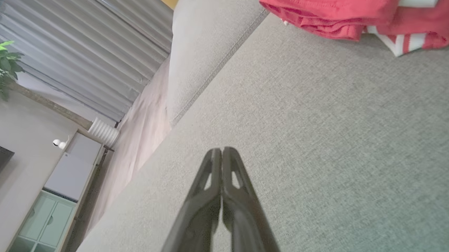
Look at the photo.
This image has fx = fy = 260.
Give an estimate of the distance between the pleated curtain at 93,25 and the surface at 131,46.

~0.54 meters

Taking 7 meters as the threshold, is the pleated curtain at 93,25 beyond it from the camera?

no

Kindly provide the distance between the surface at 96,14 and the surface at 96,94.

~1.16 meters

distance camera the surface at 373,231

~0.13 meters

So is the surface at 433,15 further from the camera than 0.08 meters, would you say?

yes

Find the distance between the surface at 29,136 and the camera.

~2.85 meters

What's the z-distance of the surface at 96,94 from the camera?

~3.98 meters

